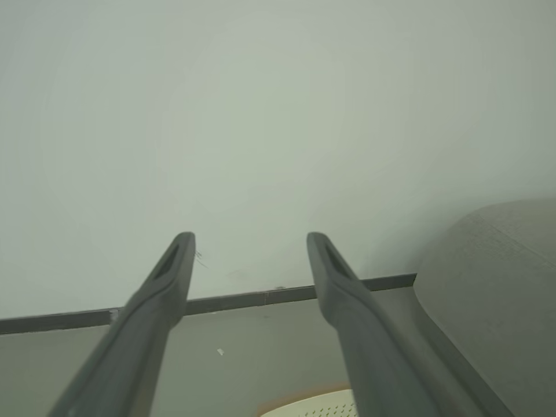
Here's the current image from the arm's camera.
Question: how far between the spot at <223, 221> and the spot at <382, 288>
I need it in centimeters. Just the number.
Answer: 47.1

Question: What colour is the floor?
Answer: The floor is grey.

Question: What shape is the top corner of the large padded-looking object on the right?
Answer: Rounded

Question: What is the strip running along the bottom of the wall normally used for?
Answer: It covers the joint between the wall and the floor and protects the base of the wall.

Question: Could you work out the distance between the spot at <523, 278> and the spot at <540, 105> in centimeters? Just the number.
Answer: 38.8

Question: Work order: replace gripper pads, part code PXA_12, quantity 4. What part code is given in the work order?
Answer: PXA_12

